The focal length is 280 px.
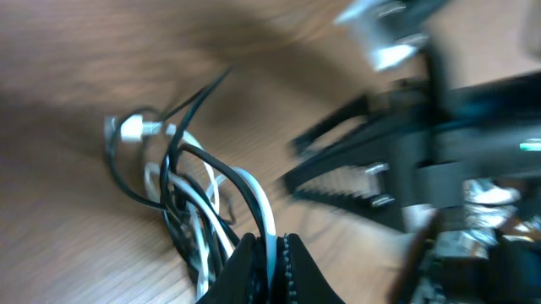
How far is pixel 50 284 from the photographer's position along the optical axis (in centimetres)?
19.0

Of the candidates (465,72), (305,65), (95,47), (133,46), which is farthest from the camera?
(465,72)

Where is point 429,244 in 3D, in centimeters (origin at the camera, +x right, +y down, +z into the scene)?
(25.8, 15.1, 44.6)

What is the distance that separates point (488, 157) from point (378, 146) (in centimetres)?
6.2

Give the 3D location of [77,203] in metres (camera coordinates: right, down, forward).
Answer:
(-0.153, 0.040, 0.213)

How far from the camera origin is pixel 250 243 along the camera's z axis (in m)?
0.083

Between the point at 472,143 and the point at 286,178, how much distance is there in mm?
103

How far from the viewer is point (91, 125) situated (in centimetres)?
23.5

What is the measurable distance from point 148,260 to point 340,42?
0.472 meters

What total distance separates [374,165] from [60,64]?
267mm

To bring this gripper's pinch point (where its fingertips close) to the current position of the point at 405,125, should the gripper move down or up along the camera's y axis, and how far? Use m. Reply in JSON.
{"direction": "up", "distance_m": 0.047}

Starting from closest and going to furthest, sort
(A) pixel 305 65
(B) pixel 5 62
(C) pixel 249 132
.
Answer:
(B) pixel 5 62
(C) pixel 249 132
(A) pixel 305 65

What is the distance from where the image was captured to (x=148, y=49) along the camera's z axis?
0.940 ft

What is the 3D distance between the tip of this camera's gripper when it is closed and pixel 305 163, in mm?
76

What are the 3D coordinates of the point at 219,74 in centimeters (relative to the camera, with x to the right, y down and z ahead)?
(-6.4, -9.4, 33.0)

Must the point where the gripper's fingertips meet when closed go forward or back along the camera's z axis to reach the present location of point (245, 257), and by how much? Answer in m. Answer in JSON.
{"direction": "back", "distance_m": 0.021}

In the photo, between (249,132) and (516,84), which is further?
(249,132)

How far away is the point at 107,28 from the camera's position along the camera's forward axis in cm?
26.8

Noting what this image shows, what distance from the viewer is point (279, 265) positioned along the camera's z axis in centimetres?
8.2

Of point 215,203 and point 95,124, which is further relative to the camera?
point 215,203

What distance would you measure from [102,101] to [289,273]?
0.249m

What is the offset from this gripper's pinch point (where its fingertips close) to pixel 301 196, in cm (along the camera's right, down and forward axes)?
(1.9, -0.6, 7.8)

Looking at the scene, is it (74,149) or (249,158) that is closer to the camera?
(74,149)

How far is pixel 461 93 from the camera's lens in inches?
6.00

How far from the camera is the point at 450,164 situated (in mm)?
144

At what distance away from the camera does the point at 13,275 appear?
0.182 meters

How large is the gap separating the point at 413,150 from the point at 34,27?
0.309 meters
